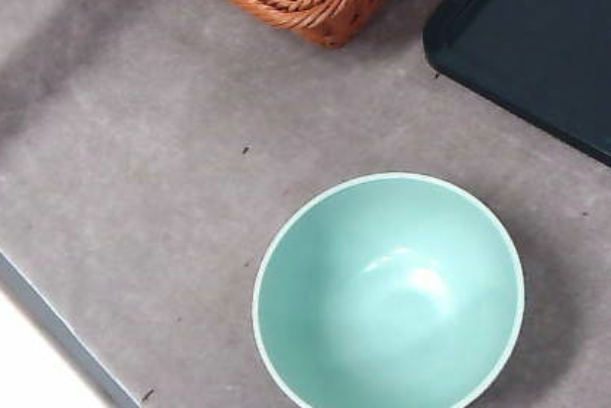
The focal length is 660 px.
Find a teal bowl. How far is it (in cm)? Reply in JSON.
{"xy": [387, 293], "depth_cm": 35.0}
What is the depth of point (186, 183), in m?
0.417
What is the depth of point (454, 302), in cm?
33.7
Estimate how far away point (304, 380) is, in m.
0.323
